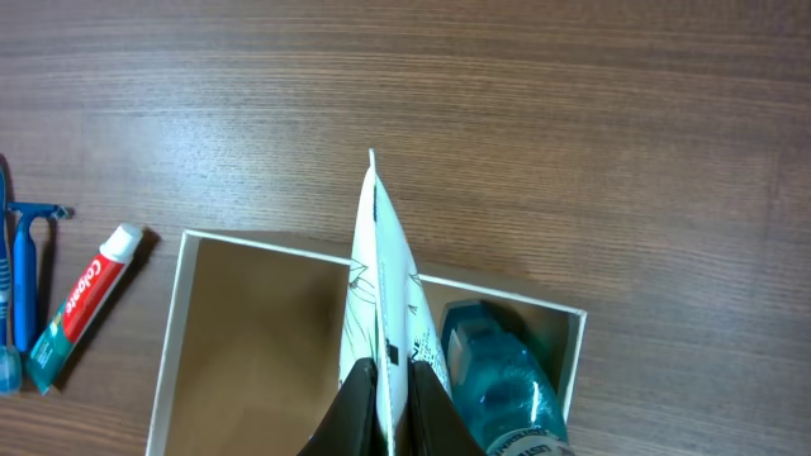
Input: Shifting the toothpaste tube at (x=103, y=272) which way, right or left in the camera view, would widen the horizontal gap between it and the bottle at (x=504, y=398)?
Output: Left
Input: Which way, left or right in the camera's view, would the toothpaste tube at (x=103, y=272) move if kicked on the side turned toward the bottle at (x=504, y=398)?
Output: Left
